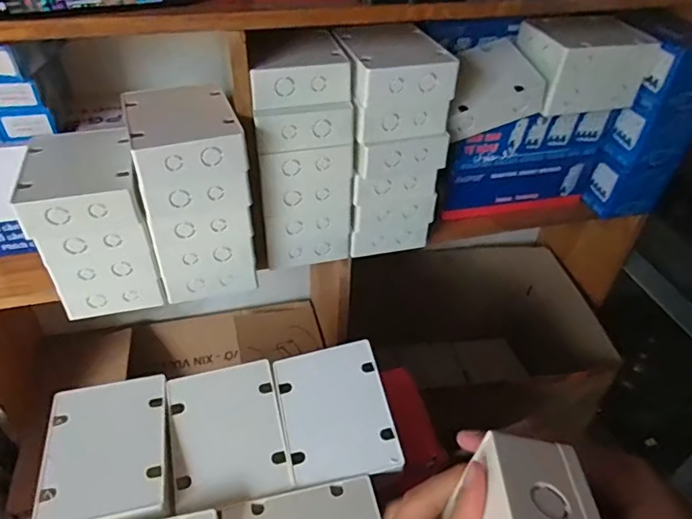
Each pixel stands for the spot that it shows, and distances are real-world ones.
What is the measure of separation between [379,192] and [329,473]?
0.316 m

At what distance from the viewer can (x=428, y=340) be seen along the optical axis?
124.5 cm

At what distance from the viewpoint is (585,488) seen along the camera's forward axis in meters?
0.221

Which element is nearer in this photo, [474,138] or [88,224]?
[88,224]

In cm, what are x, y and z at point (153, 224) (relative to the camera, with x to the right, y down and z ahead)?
(-19.7, -3.6, 52.1)

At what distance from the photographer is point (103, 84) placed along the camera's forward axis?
2.150ft

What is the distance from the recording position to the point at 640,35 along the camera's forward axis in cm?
63.1

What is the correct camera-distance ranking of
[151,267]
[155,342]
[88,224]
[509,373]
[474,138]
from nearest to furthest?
[88,224] < [151,267] < [474,138] < [155,342] < [509,373]

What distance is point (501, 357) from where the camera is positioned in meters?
1.110

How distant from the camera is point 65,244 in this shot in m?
0.507

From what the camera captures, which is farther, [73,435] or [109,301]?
[109,301]

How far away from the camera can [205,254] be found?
56.1 cm

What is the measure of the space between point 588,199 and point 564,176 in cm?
6.2

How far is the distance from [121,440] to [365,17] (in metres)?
0.473

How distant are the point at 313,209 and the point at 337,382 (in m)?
0.204

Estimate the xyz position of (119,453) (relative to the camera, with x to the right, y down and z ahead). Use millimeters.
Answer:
(-207, 178, 465)

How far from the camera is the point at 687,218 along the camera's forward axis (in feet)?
2.634

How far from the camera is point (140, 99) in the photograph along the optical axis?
54.3cm

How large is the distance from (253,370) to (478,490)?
1.104 feet

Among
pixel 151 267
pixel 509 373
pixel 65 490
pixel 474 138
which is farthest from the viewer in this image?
pixel 509 373

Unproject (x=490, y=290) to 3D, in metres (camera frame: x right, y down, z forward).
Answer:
(0.322, 0.070, 1.131)

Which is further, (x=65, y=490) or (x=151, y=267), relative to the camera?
(x=151, y=267)

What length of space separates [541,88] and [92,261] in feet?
1.788
